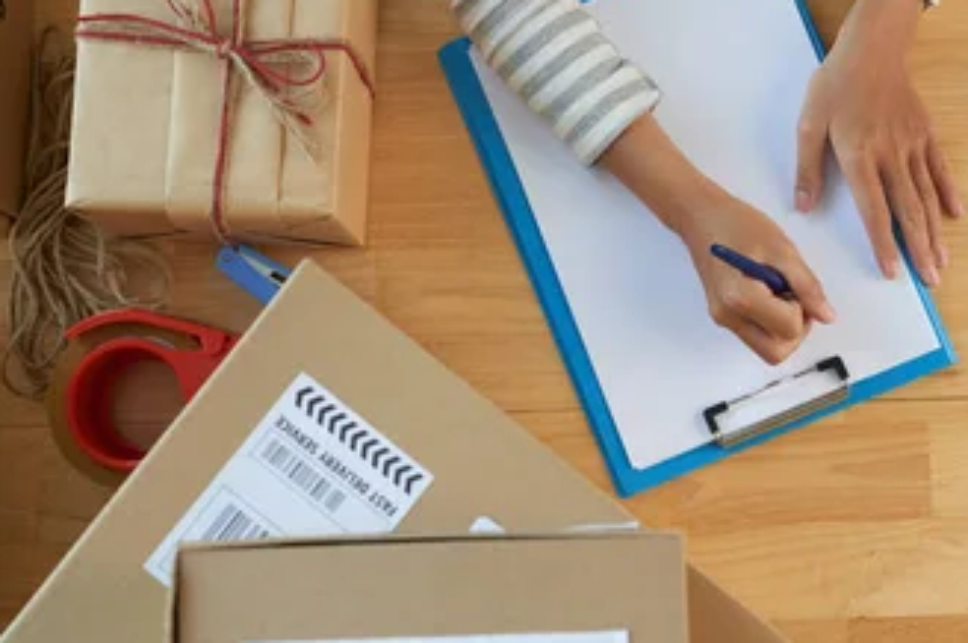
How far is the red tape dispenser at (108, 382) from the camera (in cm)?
73.1
